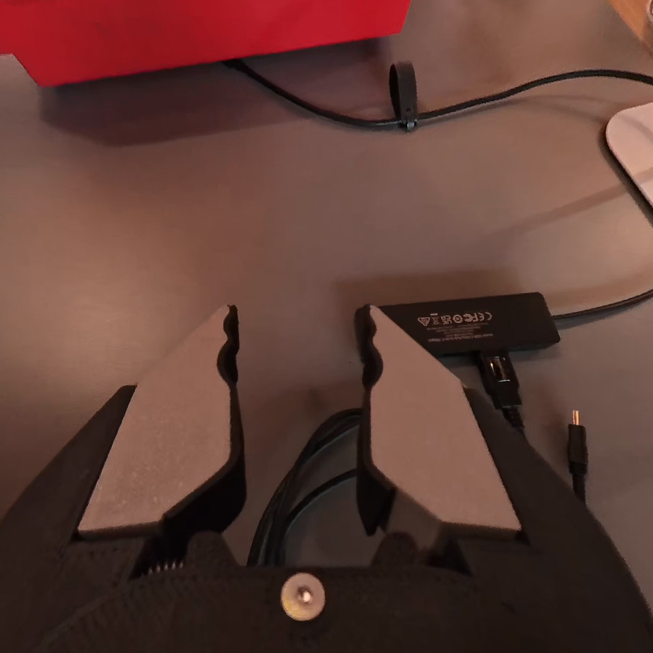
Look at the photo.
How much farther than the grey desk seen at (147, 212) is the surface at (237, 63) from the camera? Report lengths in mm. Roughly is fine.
Around 44 millimetres, I think.

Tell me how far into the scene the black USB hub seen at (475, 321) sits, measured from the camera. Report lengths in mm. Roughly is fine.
212 millimetres from the camera.

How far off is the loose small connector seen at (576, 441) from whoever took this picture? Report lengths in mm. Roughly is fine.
Approximately 196 millimetres.

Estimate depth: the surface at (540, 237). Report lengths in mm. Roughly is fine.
Estimated at 249 millimetres.

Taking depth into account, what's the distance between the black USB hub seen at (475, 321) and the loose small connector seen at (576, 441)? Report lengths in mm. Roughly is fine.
Looks like 77 millimetres.

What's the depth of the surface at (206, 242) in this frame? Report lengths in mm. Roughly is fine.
230 millimetres, roughly.

